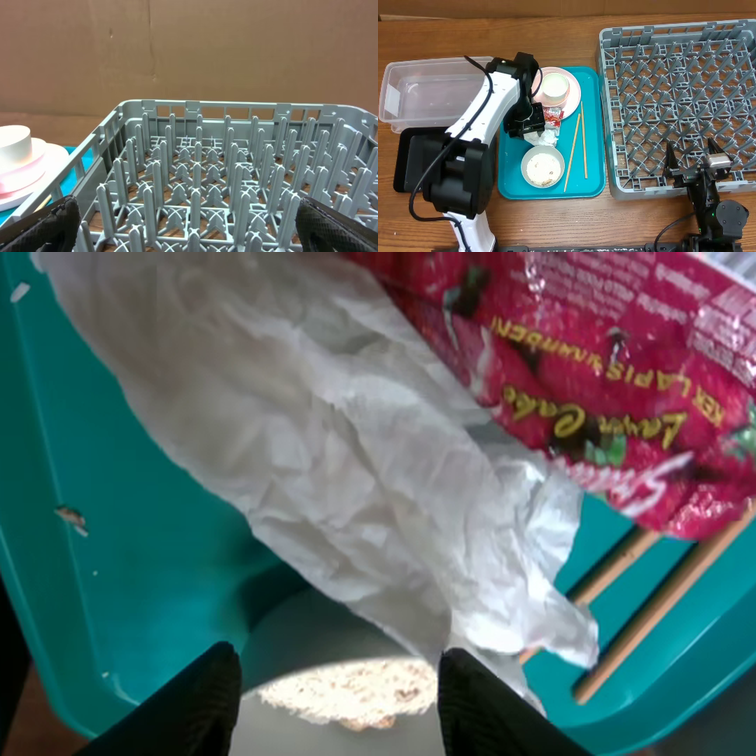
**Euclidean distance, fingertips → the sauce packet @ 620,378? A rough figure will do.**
8 cm

